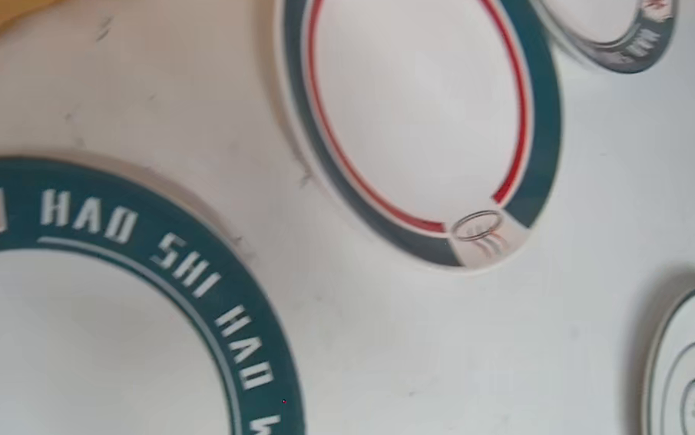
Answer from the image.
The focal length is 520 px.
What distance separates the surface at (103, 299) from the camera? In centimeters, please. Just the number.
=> 17.8
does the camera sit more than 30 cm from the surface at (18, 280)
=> no
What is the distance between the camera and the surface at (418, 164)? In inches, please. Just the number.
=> 10.9
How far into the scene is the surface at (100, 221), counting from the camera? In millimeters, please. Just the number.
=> 176
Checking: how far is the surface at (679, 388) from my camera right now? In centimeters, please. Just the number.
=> 35.9
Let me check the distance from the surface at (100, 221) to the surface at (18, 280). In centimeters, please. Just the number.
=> 3.3
